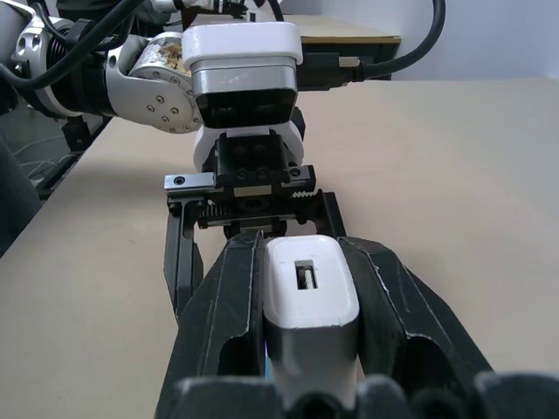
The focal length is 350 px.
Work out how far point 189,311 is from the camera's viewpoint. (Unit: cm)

6.4 cm

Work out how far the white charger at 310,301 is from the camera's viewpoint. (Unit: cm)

7.6 cm

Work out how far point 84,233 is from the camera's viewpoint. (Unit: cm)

24.9 cm

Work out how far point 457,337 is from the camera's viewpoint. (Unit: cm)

6.0 cm

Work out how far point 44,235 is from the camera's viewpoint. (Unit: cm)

24.7 cm

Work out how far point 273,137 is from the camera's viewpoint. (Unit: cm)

17.5 cm

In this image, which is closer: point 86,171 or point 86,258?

point 86,258

